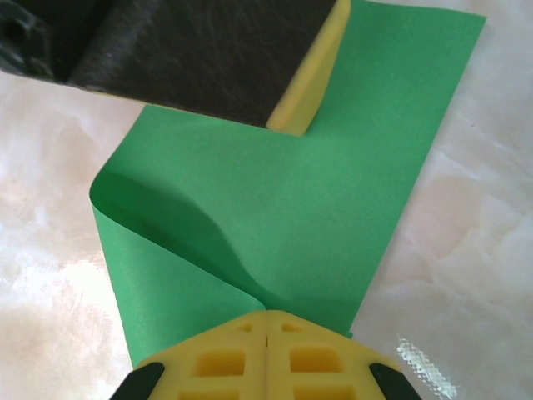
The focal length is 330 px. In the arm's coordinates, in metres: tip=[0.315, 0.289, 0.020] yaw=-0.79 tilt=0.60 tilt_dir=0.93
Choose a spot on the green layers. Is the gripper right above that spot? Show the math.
Green layers: pixel (333, 201)
Where the gripper would land: (272, 319)
Gap right in the image: about 0.020 m
Gap up in the image: about 0.038 m
Image right, in the arm's axes = (cos(yaw), sin(yaw)) = (cos(-0.79), sin(-0.79)) = (0.704, -0.710)
Image up, in the arm's axes = (-sin(yaw), cos(yaw)) = (0.710, 0.704)
Move = gap right * image right + gap up * image up = 0.020 * (0.704, -0.710) + 0.038 * (0.710, 0.704) = (0.041, 0.013) m
New position = tip + move = (0.315, 0.289) + (0.041, 0.013) = (0.356, 0.302) m
Length of the move = sqrt(0.041^2 + 0.013^2) = 0.043 m
Lined up (within 0.02 m)? 0.043 >= 0.02, so no
